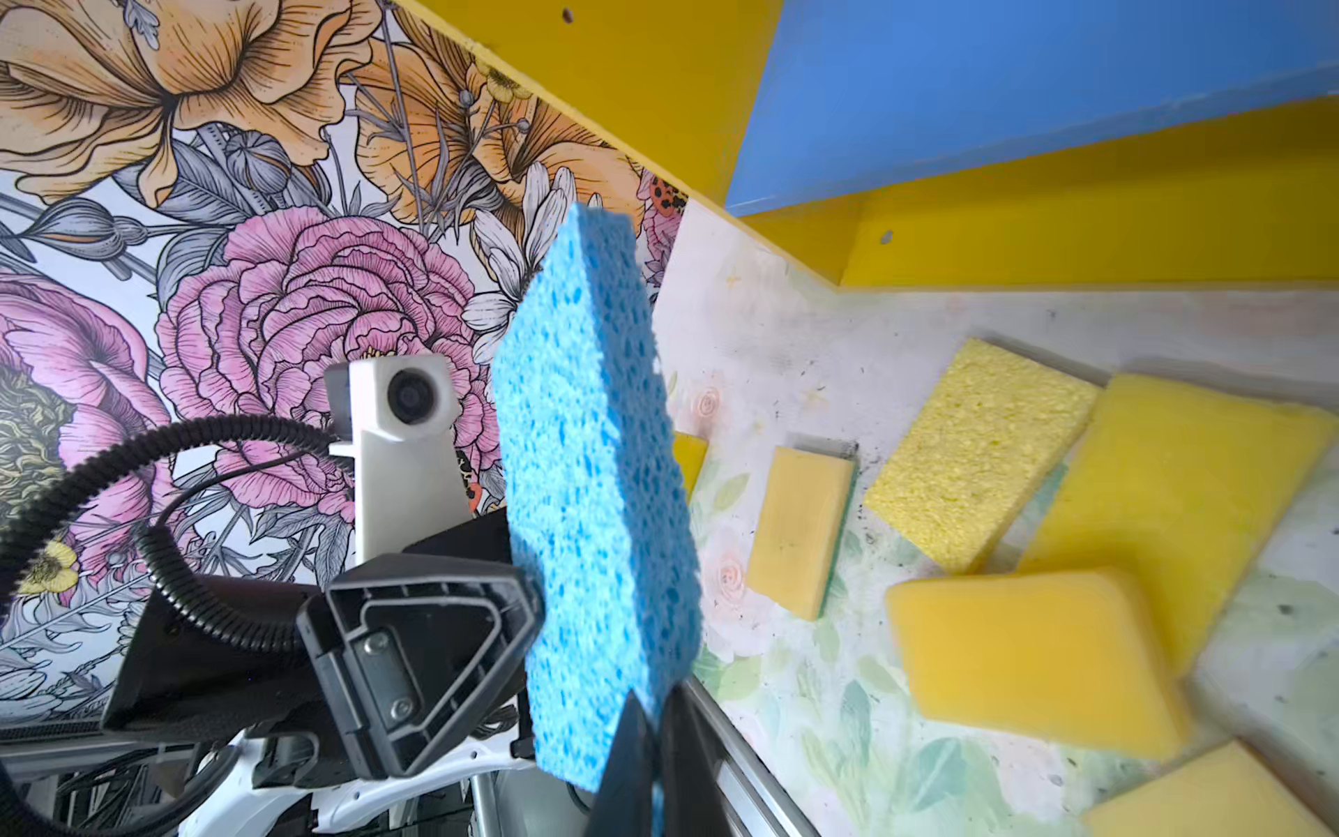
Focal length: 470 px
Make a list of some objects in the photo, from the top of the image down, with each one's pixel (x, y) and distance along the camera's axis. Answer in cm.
yellow and blue shelf: [921, 144]; 20.6 cm
yellow sponge: [998, 420]; 27.4 cm
yellow sponge: [1177, 487]; 21.0 cm
yellow sponge: [807, 495]; 36.6 cm
yellow sponge: [1076, 658]; 20.8 cm

